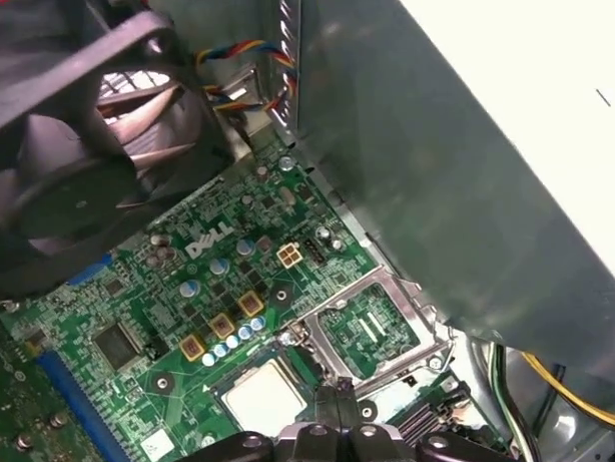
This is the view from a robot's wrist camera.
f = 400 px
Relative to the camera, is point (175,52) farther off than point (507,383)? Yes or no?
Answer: no
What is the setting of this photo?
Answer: It is the inside of an opened desktop computer with grey metal walls.
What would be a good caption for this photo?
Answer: A robot gripper reaches into an open computer case above a green motherboard.
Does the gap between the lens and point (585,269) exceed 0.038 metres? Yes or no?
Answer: yes
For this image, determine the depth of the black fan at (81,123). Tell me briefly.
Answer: The depth is 0.100 metres.
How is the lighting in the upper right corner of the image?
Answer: Very bright and washed out.
